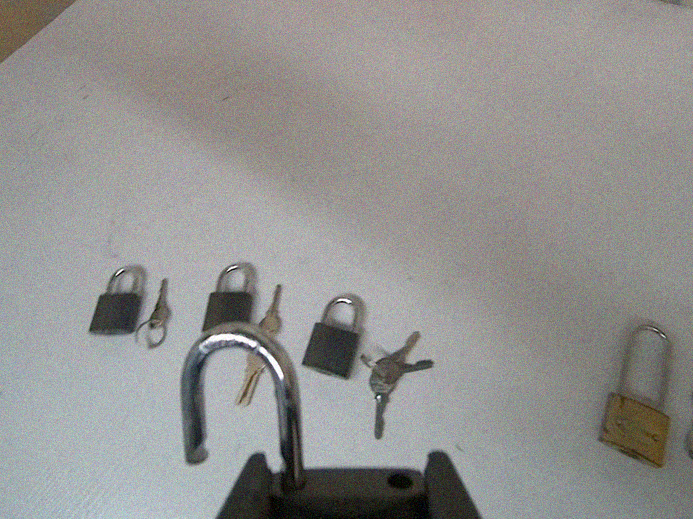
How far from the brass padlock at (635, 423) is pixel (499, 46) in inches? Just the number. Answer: 12.0
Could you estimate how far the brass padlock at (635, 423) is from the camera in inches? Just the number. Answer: 9.9
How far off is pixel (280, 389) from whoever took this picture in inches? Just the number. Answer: 3.6
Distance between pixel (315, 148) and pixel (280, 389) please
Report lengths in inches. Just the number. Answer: 12.5
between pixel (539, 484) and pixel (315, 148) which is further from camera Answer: pixel (315, 148)
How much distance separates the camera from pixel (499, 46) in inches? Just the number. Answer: 15.7
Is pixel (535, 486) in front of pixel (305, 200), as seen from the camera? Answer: Yes.
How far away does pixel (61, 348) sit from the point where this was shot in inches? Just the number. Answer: 13.9
